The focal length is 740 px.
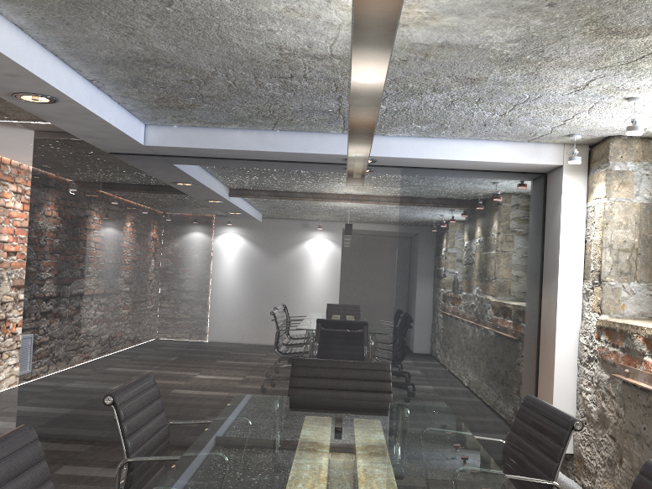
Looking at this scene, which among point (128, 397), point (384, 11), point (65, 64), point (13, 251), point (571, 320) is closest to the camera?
point (384, 11)

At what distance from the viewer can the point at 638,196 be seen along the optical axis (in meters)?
4.40

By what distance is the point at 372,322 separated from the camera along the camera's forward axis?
5142 millimetres

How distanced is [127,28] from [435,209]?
9.12 feet

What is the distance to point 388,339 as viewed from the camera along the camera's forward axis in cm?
514

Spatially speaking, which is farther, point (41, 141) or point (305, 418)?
point (41, 141)

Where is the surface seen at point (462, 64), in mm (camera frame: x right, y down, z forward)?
(573, -756, 3133)

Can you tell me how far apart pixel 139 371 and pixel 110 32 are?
2.85 meters

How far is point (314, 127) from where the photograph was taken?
463cm

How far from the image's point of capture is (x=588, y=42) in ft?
9.09

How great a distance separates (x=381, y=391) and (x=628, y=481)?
143 centimetres

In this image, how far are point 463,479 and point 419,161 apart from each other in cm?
314

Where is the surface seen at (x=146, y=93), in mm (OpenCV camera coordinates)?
(-953, -801, 3954)

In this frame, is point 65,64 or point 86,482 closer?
point 65,64

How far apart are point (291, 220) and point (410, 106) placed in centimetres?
152

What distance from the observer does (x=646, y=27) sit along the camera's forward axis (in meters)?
2.59

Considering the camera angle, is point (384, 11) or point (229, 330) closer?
point (384, 11)

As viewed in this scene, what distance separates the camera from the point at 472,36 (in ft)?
9.09

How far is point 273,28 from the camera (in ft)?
9.15

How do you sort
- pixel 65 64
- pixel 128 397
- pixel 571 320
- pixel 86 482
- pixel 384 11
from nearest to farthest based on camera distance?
pixel 384 11
pixel 128 397
pixel 65 64
pixel 86 482
pixel 571 320

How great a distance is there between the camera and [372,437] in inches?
96.8

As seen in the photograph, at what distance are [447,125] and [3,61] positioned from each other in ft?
8.03

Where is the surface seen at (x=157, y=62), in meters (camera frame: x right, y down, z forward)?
(-0.76, -0.82, 3.34)
